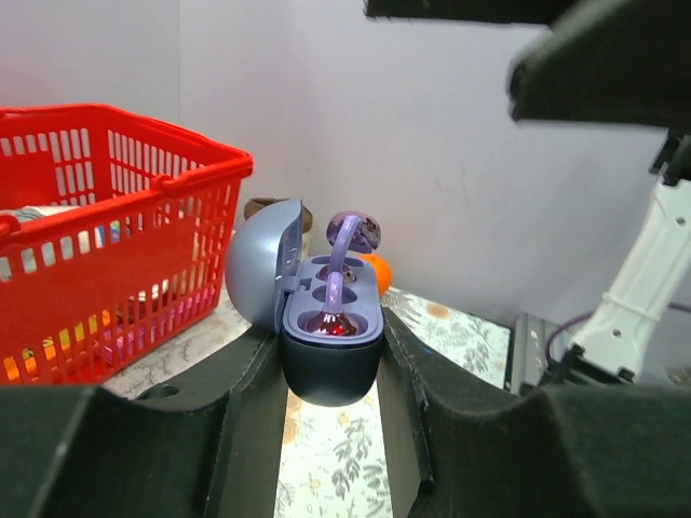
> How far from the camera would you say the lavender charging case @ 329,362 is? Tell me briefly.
Maybe 10.3 cm.
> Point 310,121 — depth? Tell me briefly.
The depth is 76.0 cm.
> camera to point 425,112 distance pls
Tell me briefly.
Its depth is about 67.8 cm.
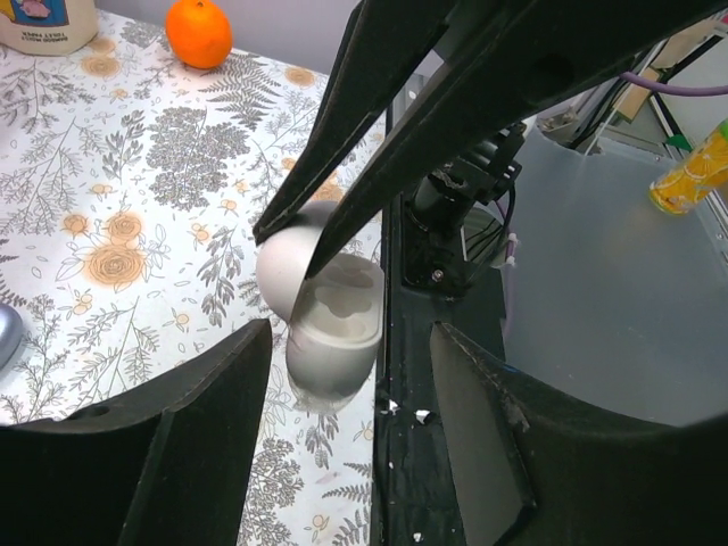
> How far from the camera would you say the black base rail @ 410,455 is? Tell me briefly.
Maybe 35.7 cm.
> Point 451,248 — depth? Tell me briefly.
The depth is 48.6 cm.
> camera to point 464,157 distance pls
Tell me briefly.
Its depth is about 39.6 cm.
